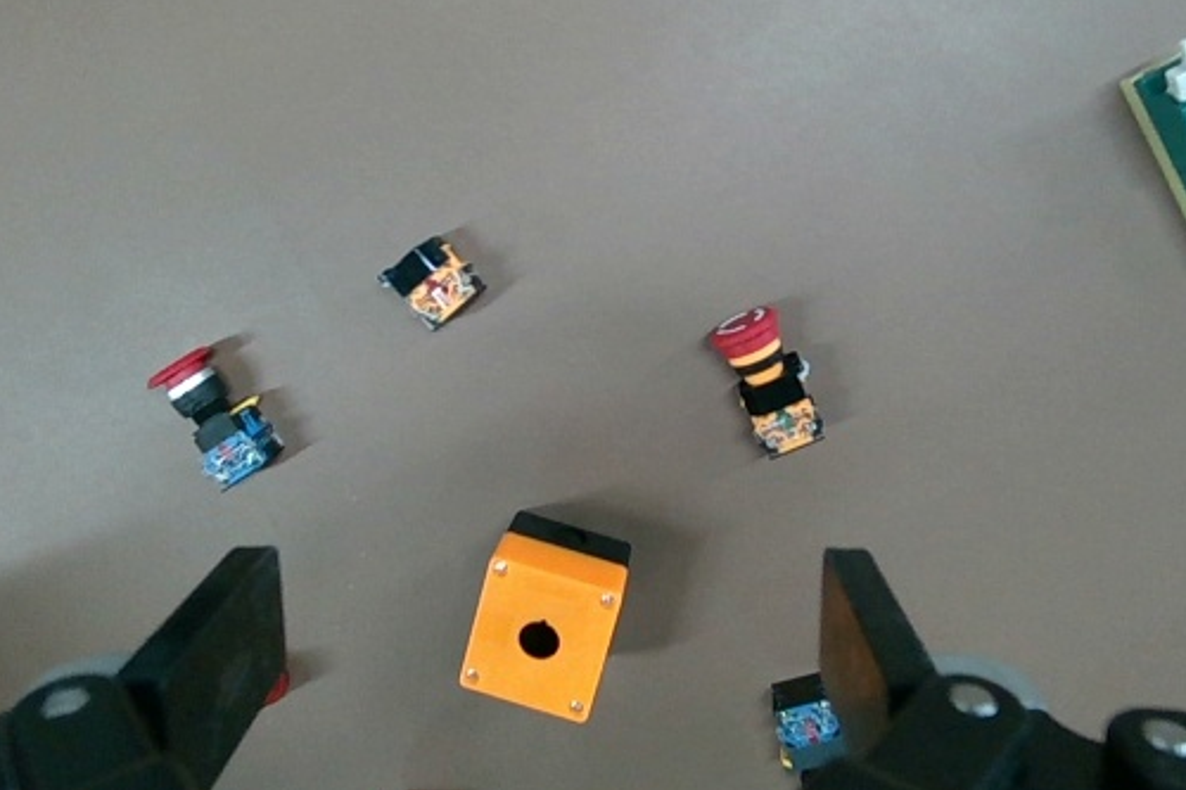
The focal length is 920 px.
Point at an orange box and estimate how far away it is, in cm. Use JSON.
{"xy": [556, 577], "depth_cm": 47.4}
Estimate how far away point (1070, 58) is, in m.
0.475
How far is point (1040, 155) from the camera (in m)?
0.483
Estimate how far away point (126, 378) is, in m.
0.550
